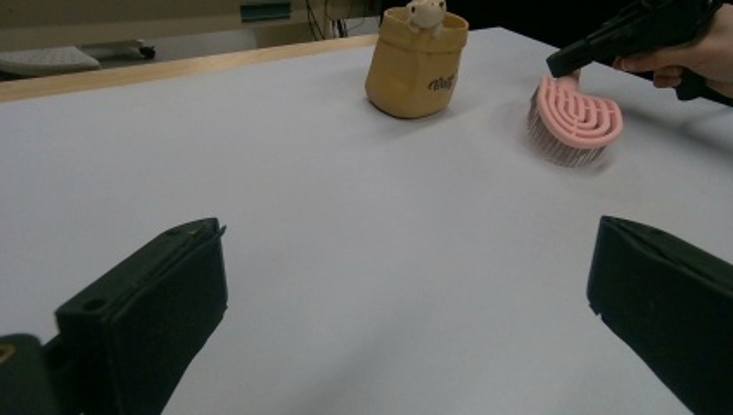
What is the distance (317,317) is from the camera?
0.17 meters

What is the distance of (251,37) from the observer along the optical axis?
7.014 ft

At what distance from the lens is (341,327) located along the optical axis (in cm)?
17.0

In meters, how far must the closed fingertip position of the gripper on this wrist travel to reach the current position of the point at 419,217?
0.12

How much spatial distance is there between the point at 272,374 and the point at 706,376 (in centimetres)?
13.4

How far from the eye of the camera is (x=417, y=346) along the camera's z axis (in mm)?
167

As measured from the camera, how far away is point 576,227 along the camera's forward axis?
247 millimetres

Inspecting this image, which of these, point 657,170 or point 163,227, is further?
point 657,170

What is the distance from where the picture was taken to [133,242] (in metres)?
0.19

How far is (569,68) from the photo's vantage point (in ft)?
1.27

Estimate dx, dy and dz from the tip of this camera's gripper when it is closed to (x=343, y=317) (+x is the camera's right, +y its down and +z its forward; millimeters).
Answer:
(-21, 43, 61)

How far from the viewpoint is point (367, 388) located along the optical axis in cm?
15.0

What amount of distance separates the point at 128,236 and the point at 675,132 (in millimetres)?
498

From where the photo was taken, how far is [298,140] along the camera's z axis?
0.950 ft

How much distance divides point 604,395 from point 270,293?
15.4cm

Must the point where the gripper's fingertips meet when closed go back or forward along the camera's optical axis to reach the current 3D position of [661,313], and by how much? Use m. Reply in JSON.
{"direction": "back", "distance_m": 0.044}

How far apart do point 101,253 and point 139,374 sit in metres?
0.16

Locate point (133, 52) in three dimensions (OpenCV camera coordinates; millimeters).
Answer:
(-1139, -757, 1817)

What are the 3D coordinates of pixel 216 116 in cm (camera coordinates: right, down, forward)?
(-12.2, -7.4, 30.4)

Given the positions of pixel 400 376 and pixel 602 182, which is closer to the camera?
pixel 400 376

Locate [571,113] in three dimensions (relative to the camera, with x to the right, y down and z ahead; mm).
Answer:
(170, -79, 311)

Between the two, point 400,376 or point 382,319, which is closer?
point 400,376

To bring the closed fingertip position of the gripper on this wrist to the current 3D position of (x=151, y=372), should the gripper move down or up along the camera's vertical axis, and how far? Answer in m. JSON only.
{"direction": "down", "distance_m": 0.020}

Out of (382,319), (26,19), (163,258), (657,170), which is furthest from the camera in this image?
(26,19)

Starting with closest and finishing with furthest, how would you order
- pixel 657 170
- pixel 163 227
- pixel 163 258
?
pixel 163 258, pixel 163 227, pixel 657 170

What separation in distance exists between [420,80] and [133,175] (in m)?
0.23

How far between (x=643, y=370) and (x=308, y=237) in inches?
6.88
